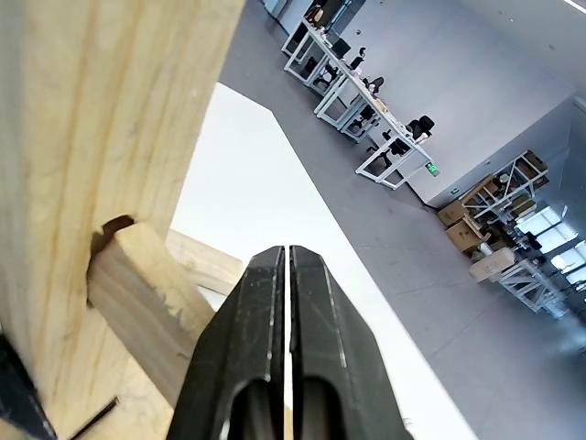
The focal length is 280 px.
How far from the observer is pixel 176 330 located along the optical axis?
2.96 inches

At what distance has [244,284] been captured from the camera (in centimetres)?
7.9

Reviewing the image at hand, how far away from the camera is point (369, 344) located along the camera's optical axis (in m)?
0.064

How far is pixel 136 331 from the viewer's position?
0.081 metres

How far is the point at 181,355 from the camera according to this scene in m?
0.077

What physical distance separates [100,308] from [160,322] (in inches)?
0.88

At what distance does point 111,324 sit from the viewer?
83 millimetres

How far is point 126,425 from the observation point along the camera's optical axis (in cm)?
15.2

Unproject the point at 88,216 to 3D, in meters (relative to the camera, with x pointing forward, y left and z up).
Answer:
(0.074, 0.053, 0.006)

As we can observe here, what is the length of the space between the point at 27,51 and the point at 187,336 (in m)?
0.072

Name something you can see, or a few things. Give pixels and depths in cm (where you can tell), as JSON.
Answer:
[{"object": "leg", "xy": [102, 137]}, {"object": "crossbar", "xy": [147, 303], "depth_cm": 7.6}]

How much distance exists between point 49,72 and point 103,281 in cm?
5.2

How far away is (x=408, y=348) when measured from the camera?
1.345ft

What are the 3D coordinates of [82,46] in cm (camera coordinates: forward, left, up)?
(6.0, 4.5, 4.2)

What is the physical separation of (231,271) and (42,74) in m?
0.225
